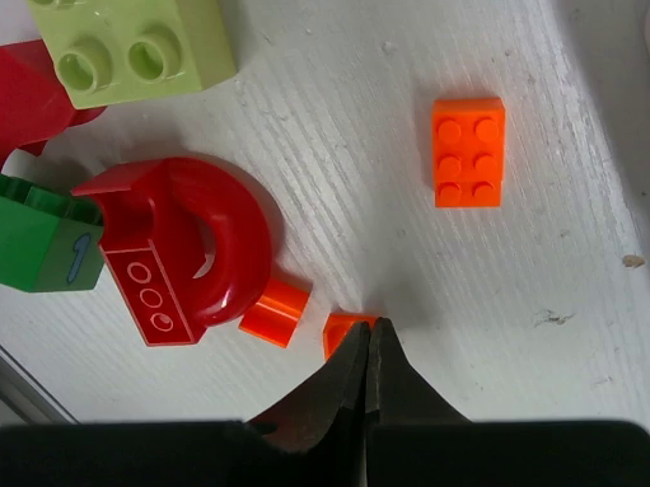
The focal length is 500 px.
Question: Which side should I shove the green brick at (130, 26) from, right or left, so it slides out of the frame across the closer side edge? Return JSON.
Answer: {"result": "right"}

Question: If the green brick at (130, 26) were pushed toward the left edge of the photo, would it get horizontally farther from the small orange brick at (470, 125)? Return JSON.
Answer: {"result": "yes"}

